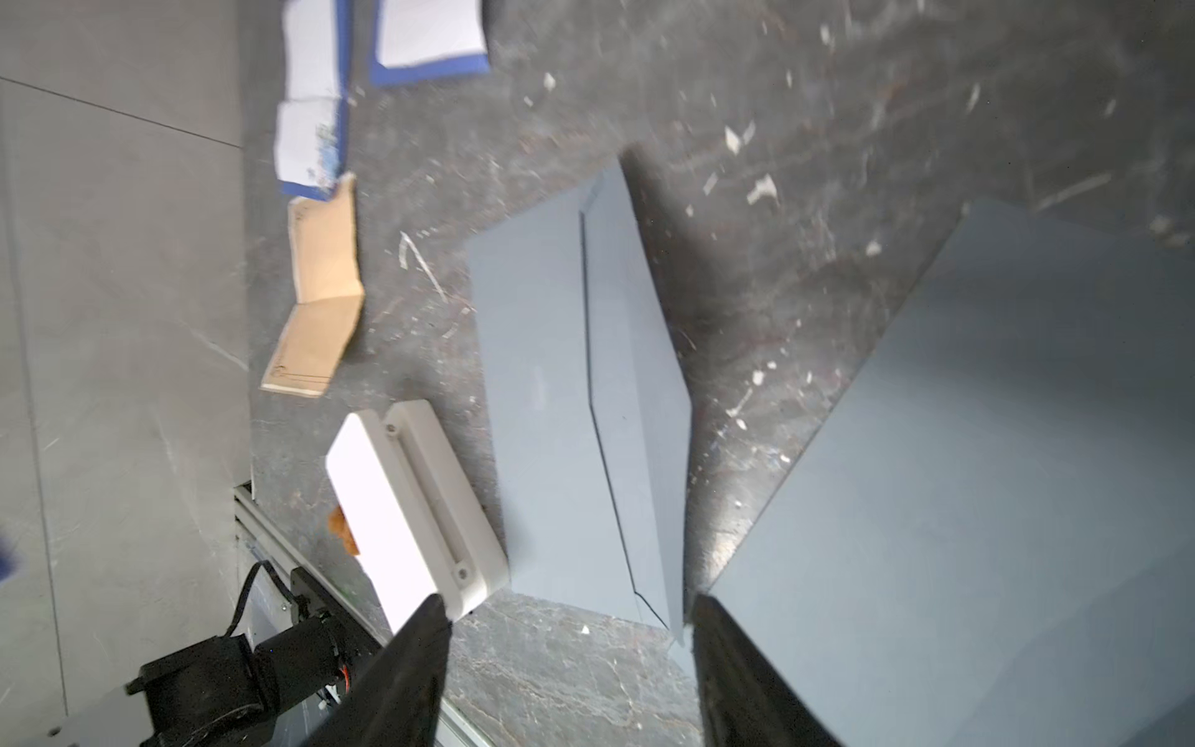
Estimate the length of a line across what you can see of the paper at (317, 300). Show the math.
True size ≈ 16.7 cm
Endpoints: (303, 395), (335, 192)
Apparent size = √((335 − 303)² + (395 − 192)²) = 206 px
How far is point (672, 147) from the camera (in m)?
0.19
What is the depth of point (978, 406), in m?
0.14
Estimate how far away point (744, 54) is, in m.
0.17
